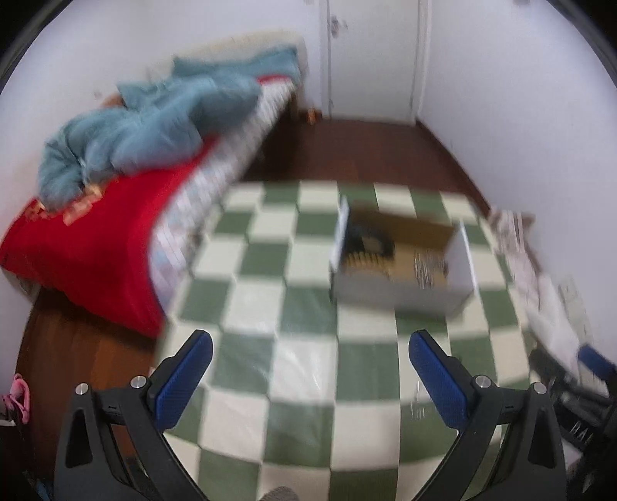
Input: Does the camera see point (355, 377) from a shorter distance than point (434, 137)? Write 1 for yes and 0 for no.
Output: 1
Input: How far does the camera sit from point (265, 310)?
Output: 12.0 in
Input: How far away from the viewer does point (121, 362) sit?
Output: 24.9 in
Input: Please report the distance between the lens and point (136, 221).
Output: 14.0 in
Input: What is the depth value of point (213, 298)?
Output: 12.4 in
